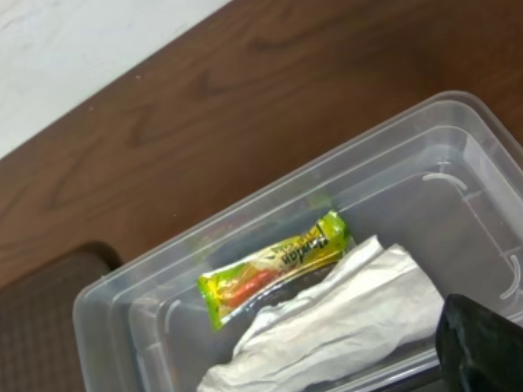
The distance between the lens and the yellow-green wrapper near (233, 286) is thirty-seven centimetres.
